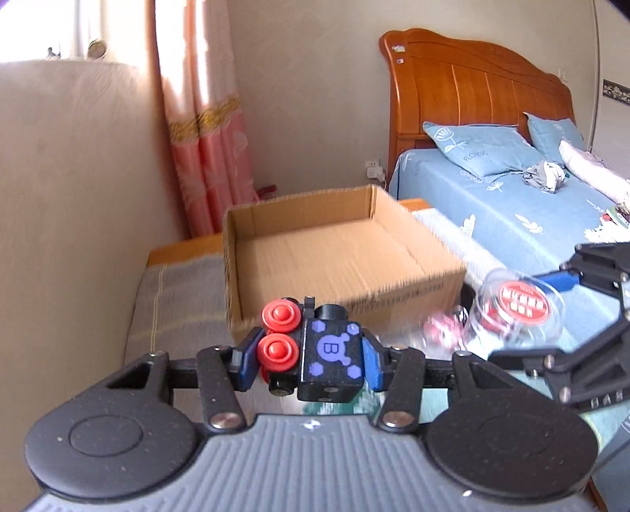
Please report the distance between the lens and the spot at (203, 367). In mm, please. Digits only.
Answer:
87
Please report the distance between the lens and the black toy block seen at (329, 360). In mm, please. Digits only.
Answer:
120
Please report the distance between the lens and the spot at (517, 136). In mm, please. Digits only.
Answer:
1193
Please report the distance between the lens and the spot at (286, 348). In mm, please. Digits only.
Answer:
121
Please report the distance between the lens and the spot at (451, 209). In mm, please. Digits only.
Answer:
982
